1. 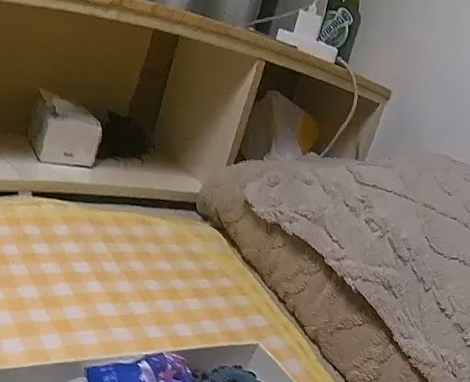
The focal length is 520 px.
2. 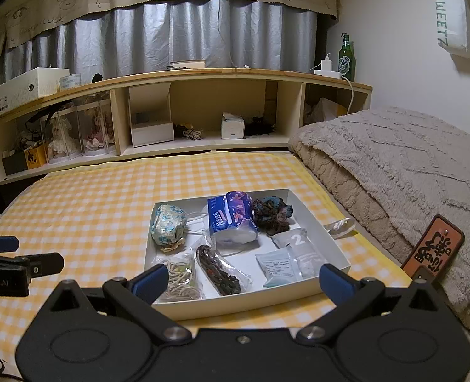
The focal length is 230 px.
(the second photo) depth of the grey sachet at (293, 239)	17 in
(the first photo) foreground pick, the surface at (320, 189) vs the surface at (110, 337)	the surface at (110, 337)
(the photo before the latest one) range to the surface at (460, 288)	23 in
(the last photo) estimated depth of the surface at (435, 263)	11 in
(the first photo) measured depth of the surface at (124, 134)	38 in
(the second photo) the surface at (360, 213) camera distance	21 in
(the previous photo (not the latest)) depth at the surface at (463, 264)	24 in
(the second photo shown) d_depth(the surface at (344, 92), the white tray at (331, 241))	25 in
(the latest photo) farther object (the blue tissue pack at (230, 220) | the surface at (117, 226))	the surface at (117, 226)
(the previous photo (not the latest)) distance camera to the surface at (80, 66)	37 in
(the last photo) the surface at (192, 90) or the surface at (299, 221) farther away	the surface at (192, 90)
